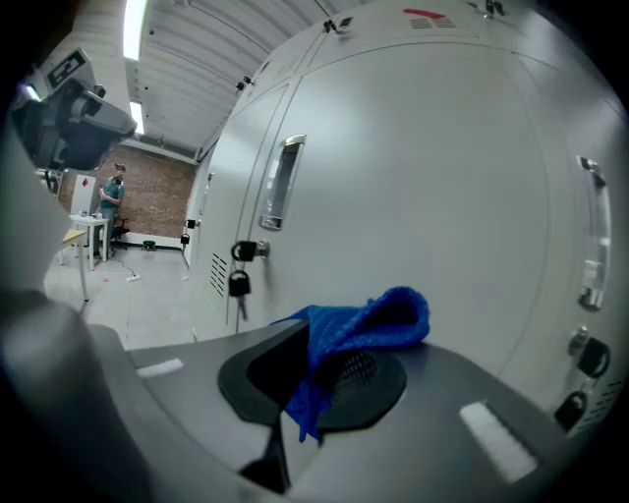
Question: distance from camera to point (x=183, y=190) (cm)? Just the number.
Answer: 312.6

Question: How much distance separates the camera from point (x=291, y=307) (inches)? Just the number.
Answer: 5.0

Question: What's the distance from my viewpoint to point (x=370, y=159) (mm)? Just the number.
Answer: 97

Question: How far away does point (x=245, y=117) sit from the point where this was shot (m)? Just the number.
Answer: 0.243

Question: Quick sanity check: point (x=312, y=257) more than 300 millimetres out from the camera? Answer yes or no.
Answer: No

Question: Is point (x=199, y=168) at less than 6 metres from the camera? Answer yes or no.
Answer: Yes

